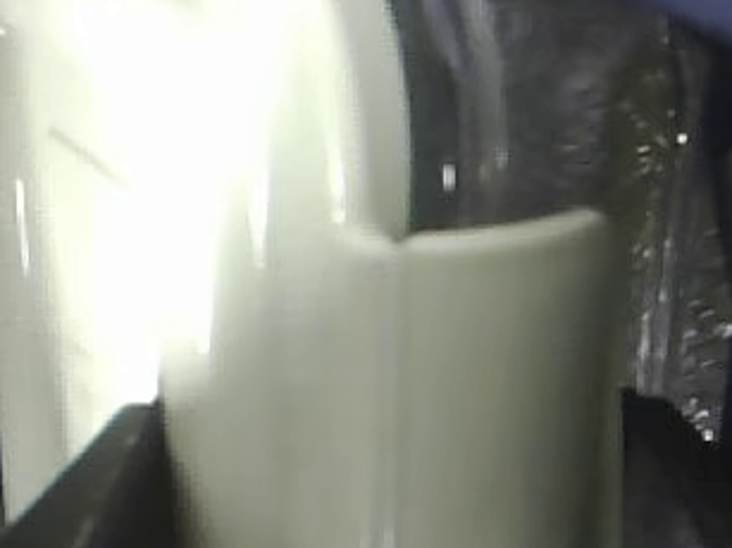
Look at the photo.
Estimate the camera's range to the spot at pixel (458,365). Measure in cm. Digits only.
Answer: 8.3
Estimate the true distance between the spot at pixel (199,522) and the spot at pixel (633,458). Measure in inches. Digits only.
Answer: 1.6
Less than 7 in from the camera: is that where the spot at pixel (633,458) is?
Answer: yes
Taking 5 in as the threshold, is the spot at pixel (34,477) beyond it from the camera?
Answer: yes
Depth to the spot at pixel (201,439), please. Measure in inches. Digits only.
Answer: 4.0
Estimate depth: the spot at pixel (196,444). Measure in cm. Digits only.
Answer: 10.4
